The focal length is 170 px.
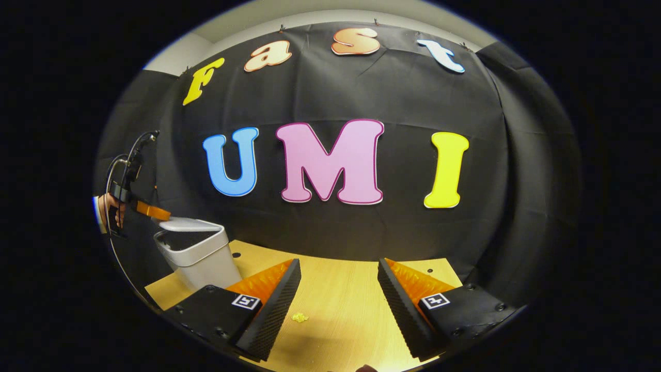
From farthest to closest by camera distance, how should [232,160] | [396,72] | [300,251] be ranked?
[300,251], [232,160], [396,72]

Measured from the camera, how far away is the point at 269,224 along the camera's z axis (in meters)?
0.645

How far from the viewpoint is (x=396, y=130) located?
45.9cm

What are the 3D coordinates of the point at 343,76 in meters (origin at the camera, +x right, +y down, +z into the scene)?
(0.037, -0.441, 0.432)

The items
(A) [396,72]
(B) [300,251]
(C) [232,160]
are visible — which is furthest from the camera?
(B) [300,251]

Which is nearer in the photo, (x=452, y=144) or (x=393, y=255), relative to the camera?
(x=452, y=144)

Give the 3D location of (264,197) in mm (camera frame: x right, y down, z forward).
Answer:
(-266, 32, 601)

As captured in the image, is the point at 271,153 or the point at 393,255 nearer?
the point at 271,153

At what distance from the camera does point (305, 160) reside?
0.527 metres

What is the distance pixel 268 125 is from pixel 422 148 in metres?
0.531

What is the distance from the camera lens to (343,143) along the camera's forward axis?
0.493m

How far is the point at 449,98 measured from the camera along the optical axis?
1.268ft

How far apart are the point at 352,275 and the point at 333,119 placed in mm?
649

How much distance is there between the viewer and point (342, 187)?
53.8cm

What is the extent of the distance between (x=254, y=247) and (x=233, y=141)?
57.9 cm

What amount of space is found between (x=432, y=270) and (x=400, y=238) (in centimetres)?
25.3

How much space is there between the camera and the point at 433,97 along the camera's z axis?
0.400m

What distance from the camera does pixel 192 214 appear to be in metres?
0.617

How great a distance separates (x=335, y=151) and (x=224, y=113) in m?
0.518

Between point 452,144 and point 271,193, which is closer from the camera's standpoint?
point 452,144

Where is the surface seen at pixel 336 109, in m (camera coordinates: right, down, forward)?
(0.013, -0.292, 0.468)

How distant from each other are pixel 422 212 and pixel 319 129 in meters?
0.479

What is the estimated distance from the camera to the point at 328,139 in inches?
19.59
